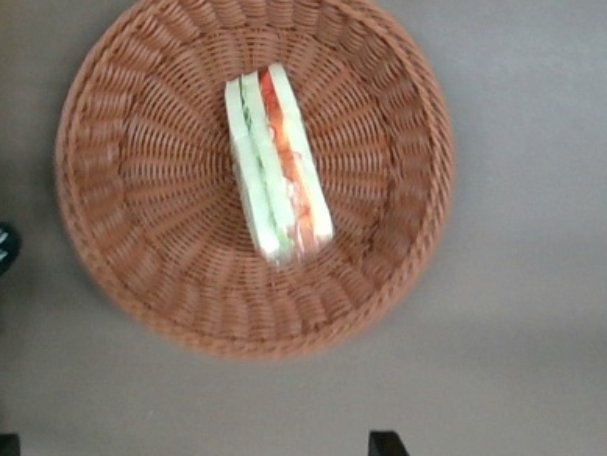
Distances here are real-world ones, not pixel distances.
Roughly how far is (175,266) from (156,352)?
0.266ft

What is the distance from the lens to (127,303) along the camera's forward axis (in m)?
0.456

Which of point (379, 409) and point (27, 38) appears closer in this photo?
point (27, 38)

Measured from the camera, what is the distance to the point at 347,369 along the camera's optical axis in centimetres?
53.3

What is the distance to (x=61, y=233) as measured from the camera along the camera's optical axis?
0.493 metres

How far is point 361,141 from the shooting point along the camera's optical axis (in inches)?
19.04

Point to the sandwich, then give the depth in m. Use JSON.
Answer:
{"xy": [280, 166], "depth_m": 0.402}

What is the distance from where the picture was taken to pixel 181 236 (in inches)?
19.22

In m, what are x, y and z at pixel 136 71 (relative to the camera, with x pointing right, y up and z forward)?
(-0.127, 0.120, 0.451)

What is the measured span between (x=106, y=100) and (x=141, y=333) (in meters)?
0.198

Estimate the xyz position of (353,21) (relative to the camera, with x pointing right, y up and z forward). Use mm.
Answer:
(36, 150, 432)

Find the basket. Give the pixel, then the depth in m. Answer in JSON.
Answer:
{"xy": [134, 175], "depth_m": 0.475}

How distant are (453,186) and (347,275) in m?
0.115

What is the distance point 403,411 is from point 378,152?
0.231 metres

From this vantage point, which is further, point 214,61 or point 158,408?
point 158,408

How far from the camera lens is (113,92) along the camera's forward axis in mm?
446

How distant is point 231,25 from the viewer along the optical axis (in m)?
0.459

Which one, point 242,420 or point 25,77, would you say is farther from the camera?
point 242,420

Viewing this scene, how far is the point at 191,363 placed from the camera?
523mm
